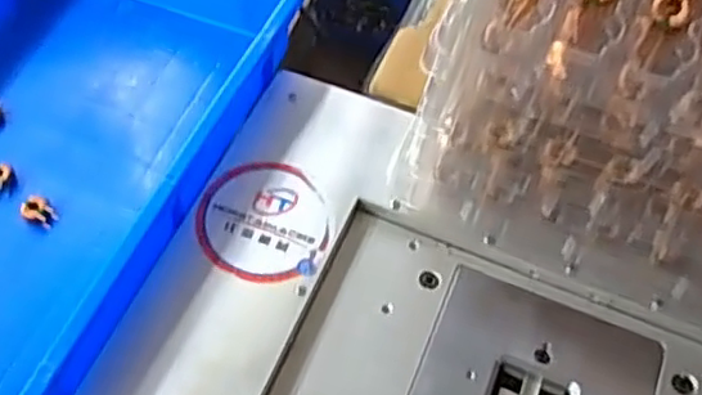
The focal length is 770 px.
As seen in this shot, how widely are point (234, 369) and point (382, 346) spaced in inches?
3.95

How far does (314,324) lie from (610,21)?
259mm

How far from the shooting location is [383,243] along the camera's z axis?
56.2 centimetres

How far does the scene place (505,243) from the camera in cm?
55.0

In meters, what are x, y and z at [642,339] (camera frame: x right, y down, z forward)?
(0.185, 0.090, 0.540)

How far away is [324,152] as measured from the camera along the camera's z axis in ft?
1.915

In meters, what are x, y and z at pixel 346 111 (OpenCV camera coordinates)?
(-0.005, -0.067, 0.602)

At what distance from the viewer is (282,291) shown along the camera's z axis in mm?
519

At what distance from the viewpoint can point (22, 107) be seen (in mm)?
633

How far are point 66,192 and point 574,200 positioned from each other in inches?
14.91

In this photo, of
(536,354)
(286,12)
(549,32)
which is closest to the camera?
(549,32)

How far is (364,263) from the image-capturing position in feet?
1.814

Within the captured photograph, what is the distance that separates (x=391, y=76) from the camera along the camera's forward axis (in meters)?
0.626

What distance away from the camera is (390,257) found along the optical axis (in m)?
0.557

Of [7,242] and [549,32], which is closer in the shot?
[549,32]

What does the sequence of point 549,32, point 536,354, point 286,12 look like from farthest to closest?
point 286,12
point 536,354
point 549,32

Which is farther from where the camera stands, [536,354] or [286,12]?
[286,12]

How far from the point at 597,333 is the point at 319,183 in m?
0.209

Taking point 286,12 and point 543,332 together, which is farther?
point 286,12

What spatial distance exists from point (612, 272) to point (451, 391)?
5.32 inches

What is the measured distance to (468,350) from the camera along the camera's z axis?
525 mm

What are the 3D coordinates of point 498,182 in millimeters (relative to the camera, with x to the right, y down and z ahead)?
(97, -11, 543)

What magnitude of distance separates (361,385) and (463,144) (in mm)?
170
